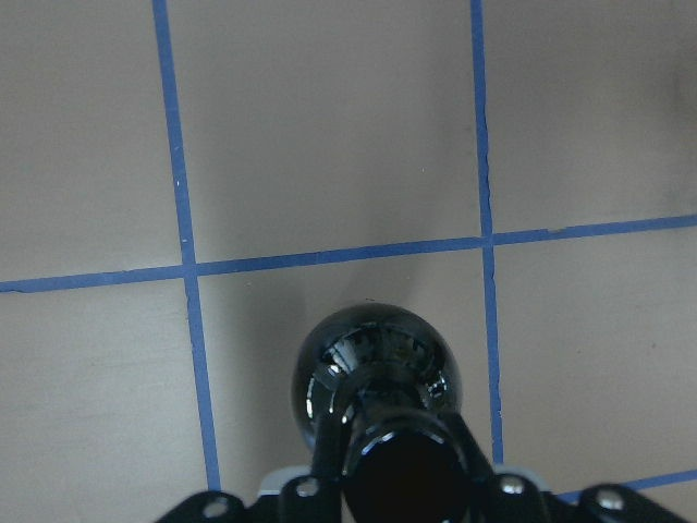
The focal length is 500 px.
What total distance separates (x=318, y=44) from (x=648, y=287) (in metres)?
0.35

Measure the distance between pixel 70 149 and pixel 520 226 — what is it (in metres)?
0.36

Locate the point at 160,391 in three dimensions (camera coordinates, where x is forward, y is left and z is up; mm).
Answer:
(396, 151, -103)

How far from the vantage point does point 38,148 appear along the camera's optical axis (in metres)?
0.37

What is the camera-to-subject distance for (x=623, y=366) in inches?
17.79

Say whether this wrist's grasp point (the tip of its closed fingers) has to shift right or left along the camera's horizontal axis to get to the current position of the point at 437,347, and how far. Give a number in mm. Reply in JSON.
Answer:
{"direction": "right", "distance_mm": 25}

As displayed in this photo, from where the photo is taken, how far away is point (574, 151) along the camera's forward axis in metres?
0.43

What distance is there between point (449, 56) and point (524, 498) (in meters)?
0.37

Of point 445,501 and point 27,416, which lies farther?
point 27,416

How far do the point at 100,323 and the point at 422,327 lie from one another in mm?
276

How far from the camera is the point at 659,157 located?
1.440ft

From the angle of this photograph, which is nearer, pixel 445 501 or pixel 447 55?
pixel 445 501

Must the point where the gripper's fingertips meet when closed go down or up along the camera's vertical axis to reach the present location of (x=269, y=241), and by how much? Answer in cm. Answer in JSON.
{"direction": "up", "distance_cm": 7.4}

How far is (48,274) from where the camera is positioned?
0.38 m

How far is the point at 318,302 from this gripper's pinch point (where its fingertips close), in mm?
251

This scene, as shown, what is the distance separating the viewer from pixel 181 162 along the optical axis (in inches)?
15.08

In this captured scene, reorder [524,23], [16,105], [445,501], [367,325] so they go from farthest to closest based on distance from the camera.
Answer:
[524,23], [16,105], [367,325], [445,501]

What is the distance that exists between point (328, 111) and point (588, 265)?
259 millimetres

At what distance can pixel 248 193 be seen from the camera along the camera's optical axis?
39.2cm

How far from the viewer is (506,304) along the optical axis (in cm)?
43.1

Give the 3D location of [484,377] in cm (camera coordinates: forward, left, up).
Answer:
(43.4, -11.3, -10.1)

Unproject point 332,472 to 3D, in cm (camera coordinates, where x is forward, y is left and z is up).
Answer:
(12.3, 0.5, -5.2)

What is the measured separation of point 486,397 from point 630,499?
34.1 cm

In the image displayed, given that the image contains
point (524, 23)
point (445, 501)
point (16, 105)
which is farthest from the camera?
point (524, 23)

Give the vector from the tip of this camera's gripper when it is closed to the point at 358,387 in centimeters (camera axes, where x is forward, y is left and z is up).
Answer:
(2.5, 1.0, 1.2)

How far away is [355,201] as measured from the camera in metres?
0.40

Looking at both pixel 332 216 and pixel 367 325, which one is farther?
pixel 332 216
